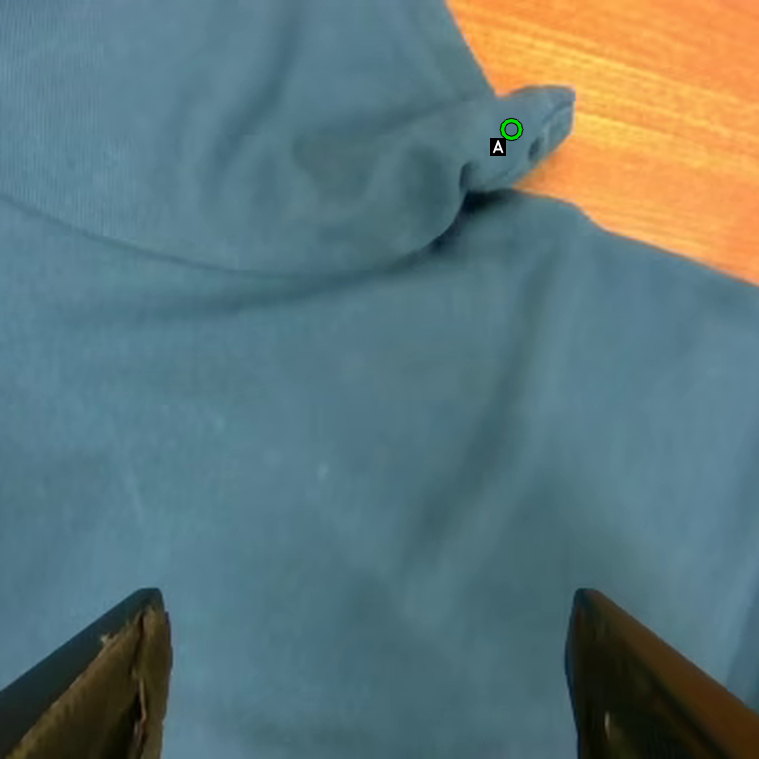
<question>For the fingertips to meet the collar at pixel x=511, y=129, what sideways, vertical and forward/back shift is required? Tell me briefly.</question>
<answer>You'd move 0.05 m to the right, 0.04 m up and 0.21 m forward.</answer>
